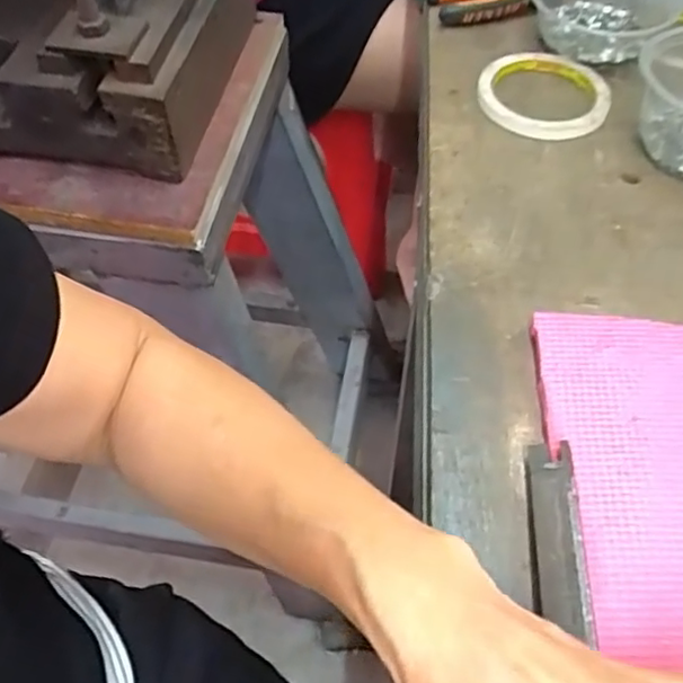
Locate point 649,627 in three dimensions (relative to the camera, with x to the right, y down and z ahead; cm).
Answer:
(13.1, 12.2, 30.4)

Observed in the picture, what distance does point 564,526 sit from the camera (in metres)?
0.319

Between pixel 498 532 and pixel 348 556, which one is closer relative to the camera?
pixel 348 556

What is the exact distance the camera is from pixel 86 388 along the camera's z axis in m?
0.305

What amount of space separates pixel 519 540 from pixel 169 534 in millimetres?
641

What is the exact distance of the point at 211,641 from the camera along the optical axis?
48.2cm

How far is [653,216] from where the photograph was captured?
0.456 metres

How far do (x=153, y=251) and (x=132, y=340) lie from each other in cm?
20.8

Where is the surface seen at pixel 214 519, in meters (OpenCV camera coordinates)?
(-0.055, 0.077, 0.305)

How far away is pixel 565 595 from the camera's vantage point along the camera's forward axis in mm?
300

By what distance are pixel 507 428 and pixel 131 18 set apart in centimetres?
37.9

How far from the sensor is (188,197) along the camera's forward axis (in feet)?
1.713

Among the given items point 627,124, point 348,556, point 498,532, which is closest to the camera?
point 348,556

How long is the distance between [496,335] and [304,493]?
176mm

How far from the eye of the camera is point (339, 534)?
0.259 metres

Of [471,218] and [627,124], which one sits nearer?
[471,218]

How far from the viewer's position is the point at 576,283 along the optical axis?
0.418 m

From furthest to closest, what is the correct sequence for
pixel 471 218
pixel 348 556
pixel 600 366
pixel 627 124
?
1. pixel 627 124
2. pixel 471 218
3. pixel 600 366
4. pixel 348 556

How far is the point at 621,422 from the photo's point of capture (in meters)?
0.357

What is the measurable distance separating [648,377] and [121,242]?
37.3 cm

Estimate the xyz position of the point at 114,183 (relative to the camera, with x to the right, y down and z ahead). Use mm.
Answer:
(-172, -120, 521)

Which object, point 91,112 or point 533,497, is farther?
point 91,112

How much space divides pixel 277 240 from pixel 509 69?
0.416 m
